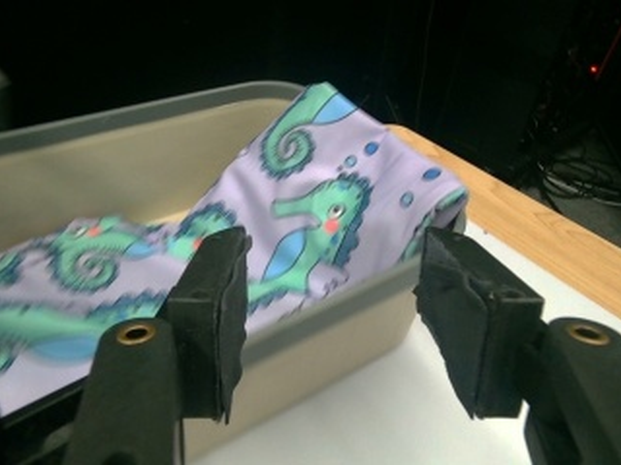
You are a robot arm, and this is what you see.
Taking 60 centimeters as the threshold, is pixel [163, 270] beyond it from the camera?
no
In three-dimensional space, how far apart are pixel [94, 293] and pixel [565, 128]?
My estimate is 182.8 centimeters.
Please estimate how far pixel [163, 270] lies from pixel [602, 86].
They're about 186.0 centimeters apart.
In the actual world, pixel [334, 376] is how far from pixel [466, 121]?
I get 139.1 centimeters.
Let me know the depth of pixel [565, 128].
Somewhere near 163.0 centimeters.
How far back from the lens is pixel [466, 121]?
143.1 centimeters, roughly.
